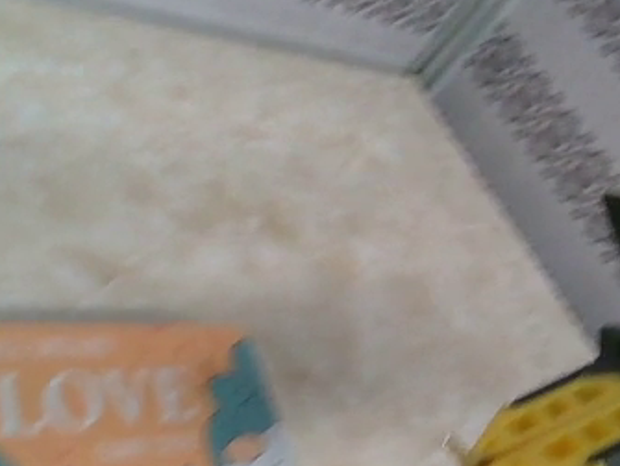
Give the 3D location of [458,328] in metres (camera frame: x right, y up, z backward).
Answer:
(0.126, -0.082, -0.613)

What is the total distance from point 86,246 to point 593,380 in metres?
0.314

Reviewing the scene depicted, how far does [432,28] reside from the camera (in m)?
0.901

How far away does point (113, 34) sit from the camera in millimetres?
603

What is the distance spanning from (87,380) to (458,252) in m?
0.457

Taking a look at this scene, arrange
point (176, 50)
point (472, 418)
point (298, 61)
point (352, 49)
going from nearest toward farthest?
point (472, 418) → point (176, 50) → point (298, 61) → point (352, 49)

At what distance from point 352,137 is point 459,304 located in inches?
7.72

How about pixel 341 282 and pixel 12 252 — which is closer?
pixel 12 252

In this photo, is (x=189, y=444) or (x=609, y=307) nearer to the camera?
(x=189, y=444)

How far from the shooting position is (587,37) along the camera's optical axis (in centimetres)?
80.5

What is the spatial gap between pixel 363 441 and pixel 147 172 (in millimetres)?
238

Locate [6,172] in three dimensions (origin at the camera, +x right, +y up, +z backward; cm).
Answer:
(-18.3, 3.6, -45.0)

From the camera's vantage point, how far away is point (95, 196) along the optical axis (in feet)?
1.567

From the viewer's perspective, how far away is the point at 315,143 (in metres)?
0.673

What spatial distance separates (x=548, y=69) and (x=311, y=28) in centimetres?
27.4

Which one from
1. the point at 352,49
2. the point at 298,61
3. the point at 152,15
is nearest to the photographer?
the point at 152,15

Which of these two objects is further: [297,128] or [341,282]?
[297,128]

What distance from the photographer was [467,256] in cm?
70.1

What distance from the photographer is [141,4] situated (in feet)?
2.215

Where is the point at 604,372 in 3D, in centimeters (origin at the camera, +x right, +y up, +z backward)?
(9.9, -4.7, -23.8)

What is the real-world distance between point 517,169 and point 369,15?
0.246 metres

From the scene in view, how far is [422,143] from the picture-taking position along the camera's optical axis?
2.623ft

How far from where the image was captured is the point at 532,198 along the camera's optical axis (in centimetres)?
85.0
